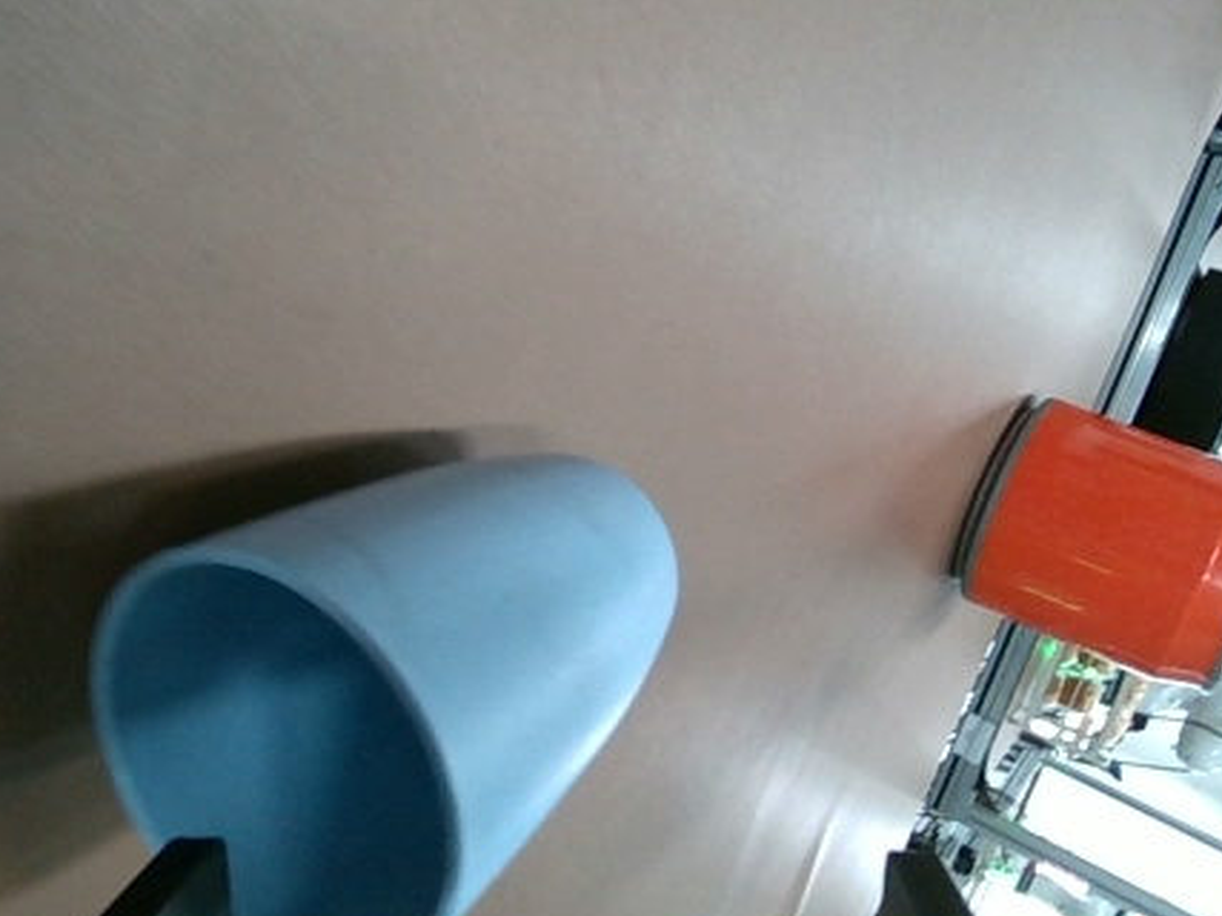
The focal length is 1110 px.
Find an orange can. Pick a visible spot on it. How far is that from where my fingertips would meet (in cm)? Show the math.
Where the fingertips would meet: at (557, 910), depth ~ 16.4 cm
Orange can: at (1111, 536), depth ~ 81.1 cm
Forward = object depth - fingertip depth = 81.1 - 16.4 = 64.7 cm
Right of the fingertips ~ 36.6 cm
Down from the fingertips ~ -2.8 cm
Total distance = sqrt(forward**2 + right**2 + down**2) = sqrt(64.7**2 + 36.6**2 + (-2.8)**2) = 74.4 cm
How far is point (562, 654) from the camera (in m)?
0.202
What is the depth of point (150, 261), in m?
0.165
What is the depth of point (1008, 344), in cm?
74.8
